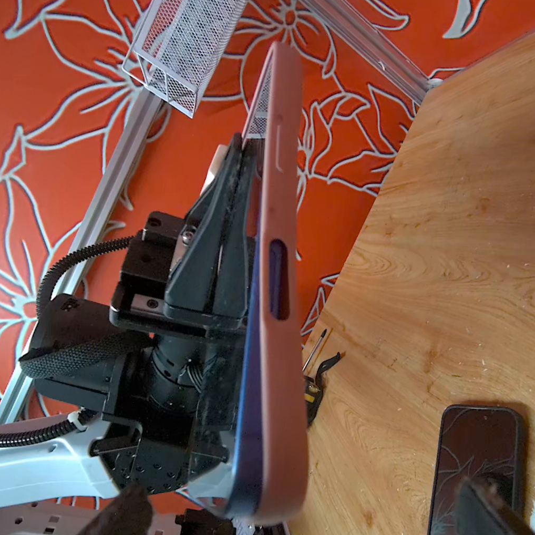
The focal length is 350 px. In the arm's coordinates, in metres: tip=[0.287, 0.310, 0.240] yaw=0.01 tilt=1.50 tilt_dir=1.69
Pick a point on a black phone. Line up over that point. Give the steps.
Black phone: at (482, 433)
Where the gripper would land: right of the picture
Gap right in the picture ≈ -0.050 m
Gap up in the picture ≈ 0.128 m
Picture right, in the arm's axes = (cos(yaw), sin(yaw)) = (cos(0.01), sin(0.01)) = (1.000, 0.010)
Picture up, in the arm's axes = (-sin(yaw), cos(yaw)) = (-0.010, 1.000)
Move = gap right × picture right + gap up × picture up = -0.050 × (1.000, 0.010) + 0.128 × (-0.010, 1.000) = (-0.051, 0.128) m
New position = tip + move = (0.287, 0.310) + (-0.051, 0.128) = (0.236, 0.438) m
Length of the move = √((-0.051)² + 0.128²) = 0.138 m
Lined up before the move (within 0.02 m)? 0.138 ≥ 0.02, so no
